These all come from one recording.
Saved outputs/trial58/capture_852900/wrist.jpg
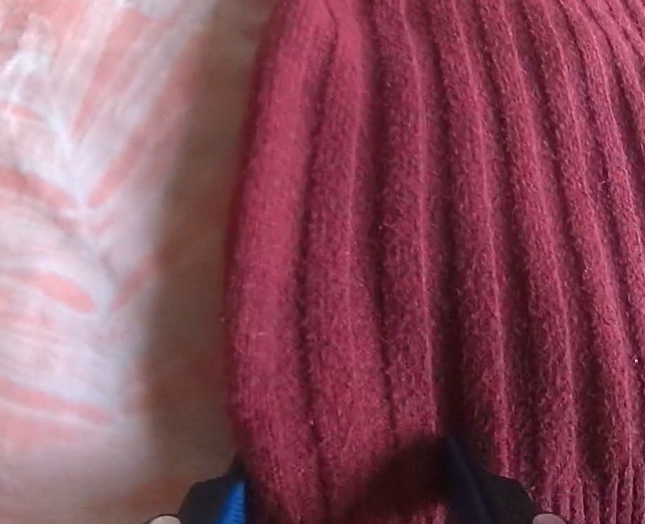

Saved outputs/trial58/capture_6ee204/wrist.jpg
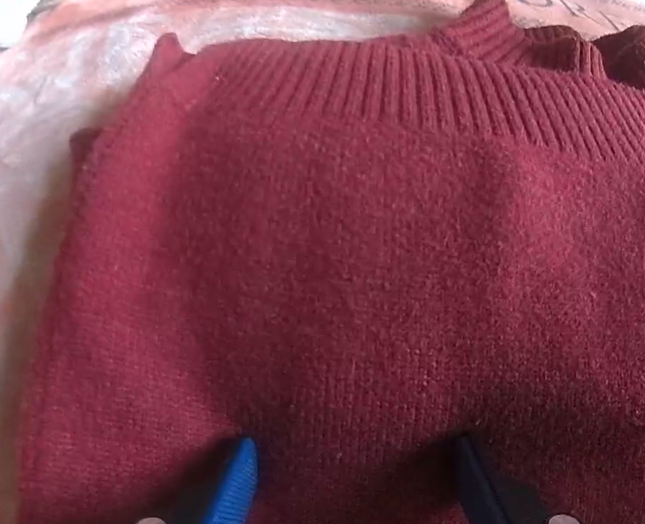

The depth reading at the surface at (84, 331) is 10.5 cm.
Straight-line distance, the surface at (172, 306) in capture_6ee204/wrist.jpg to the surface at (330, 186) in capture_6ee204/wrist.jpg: 5.9 cm.
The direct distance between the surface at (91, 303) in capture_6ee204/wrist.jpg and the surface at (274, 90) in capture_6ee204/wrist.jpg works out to 10.4 cm.
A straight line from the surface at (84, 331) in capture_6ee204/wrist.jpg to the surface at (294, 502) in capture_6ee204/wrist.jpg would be 7.2 cm long.
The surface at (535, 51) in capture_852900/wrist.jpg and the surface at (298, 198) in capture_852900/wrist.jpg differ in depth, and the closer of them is the surface at (298, 198) in capture_852900/wrist.jpg.
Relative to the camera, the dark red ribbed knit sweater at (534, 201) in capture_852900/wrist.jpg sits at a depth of 12.8 cm.
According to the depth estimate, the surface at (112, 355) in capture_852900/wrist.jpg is 12.7 cm from the camera.
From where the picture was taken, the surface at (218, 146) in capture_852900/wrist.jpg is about 15.3 cm away.
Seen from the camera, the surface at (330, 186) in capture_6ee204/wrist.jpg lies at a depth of 13.4 cm.
